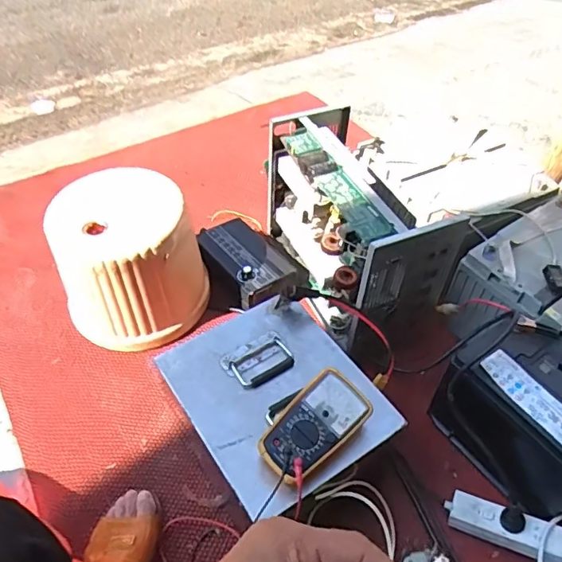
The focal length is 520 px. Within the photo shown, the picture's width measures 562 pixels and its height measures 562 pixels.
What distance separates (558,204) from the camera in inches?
42.21

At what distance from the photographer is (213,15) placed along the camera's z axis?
2.211 meters

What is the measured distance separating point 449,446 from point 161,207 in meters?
0.678

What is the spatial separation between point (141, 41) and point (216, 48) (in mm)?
287

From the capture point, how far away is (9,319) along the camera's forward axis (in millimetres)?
1070

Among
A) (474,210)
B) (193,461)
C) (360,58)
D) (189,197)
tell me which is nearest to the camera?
(193,461)

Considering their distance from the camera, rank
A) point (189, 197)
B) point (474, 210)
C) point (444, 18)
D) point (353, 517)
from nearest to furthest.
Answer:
point (353, 517), point (474, 210), point (189, 197), point (444, 18)

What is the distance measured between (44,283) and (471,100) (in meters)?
1.461

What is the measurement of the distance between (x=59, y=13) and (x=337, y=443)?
210.2 centimetres

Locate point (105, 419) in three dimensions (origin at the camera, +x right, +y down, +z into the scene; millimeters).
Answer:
(-317, 249, 934)

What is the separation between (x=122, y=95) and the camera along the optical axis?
1766mm

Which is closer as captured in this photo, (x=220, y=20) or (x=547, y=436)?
(x=547, y=436)

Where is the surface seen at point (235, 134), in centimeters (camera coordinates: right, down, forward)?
(-13.7, -43.9, 154.6)

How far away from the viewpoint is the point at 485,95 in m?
1.786

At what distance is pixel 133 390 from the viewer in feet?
3.211

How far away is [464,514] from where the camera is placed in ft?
2.655

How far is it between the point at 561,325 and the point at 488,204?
1.022 feet

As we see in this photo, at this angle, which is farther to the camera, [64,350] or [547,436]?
[64,350]

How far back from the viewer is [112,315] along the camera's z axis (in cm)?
96.3

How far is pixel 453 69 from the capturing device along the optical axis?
1.894 metres

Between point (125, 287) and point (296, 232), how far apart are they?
0.374 m

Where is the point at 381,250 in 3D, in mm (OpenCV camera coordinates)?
(155, -47, 794)

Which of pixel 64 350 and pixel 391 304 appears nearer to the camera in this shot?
pixel 391 304
